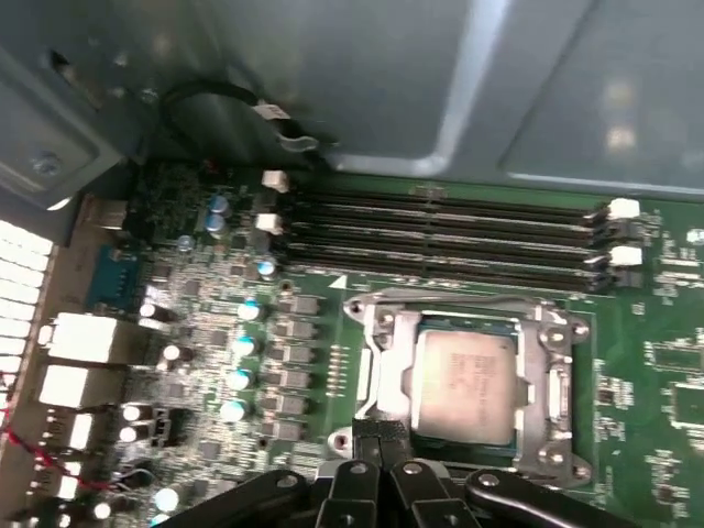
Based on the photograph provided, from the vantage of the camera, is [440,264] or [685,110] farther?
[440,264]

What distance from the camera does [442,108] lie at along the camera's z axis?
15.8cm

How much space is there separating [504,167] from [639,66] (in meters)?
0.068

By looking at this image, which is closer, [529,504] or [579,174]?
[529,504]

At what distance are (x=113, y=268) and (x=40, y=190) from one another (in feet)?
0.177

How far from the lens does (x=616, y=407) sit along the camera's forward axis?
17.4 centimetres

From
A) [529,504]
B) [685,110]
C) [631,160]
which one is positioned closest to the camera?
[529,504]

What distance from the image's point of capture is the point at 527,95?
0.141 m

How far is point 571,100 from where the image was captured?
0.463 ft

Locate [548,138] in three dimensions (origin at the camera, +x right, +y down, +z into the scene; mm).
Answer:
(74, -50, 163)

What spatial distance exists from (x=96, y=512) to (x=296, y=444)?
7.9 cm

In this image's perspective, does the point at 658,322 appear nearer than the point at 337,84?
No

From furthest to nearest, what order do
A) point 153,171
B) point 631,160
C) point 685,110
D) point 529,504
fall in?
1. point 153,171
2. point 631,160
3. point 685,110
4. point 529,504

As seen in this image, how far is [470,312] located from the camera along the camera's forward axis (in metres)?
0.184

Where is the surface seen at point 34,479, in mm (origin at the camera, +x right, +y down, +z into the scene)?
(-121, 80, 164)

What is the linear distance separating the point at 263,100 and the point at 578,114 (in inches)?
4.46

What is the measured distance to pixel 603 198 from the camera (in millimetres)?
194

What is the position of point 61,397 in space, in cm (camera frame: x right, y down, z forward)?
(-10.7, 4.7, 15.9)

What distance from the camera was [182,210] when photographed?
0.674ft

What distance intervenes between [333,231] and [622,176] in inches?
4.98

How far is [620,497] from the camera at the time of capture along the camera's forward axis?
0.166 metres

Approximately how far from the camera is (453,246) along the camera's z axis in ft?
0.631

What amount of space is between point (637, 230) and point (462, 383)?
0.106 meters
